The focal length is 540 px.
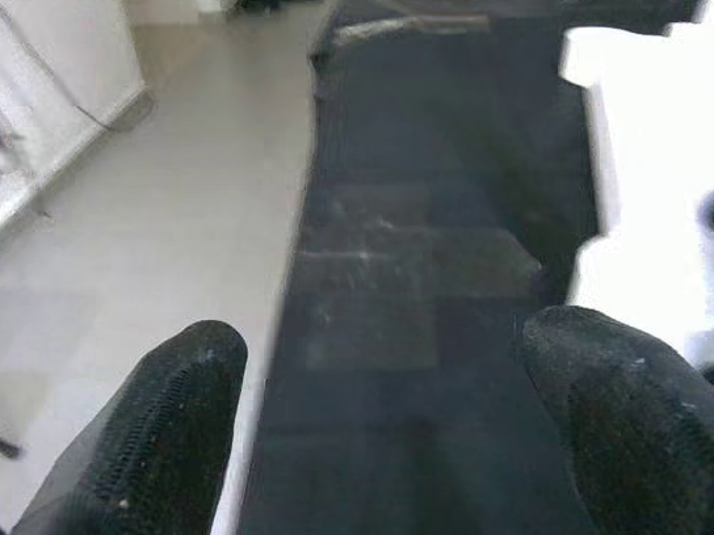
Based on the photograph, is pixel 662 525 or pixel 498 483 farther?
pixel 498 483

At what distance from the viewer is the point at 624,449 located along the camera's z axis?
7.0 cm

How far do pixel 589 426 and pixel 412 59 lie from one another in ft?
1.67

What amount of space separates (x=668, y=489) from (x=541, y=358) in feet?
0.10

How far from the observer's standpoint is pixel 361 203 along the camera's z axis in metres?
0.34

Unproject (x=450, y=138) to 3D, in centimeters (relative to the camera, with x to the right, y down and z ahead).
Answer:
(7.0, -9.7, 40.3)

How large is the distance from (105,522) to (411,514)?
0.510ft

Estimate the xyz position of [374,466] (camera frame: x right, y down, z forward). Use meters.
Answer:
(0.007, 0.077, 0.206)

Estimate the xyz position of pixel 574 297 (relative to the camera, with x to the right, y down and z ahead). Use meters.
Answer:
(0.108, 0.015, 0.269)

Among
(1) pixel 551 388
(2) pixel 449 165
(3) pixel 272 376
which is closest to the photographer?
(1) pixel 551 388

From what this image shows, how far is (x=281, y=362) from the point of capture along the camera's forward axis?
24.6cm

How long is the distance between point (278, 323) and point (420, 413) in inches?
3.38

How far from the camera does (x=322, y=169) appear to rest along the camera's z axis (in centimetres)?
37.9

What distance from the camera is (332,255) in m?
0.30

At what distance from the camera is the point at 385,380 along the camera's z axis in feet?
0.77

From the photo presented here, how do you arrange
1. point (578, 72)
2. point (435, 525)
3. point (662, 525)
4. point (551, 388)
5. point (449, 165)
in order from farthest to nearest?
point (578, 72), point (449, 165), point (435, 525), point (551, 388), point (662, 525)

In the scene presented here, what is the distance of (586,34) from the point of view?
1.518 feet

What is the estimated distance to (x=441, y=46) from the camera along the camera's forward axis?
0.56m

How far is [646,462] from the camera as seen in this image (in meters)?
0.07

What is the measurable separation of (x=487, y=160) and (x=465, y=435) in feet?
0.73

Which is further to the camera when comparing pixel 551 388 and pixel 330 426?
pixel 330 426

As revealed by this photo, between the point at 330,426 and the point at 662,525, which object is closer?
the point at 662,525

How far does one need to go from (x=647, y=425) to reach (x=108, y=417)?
2.67 inches
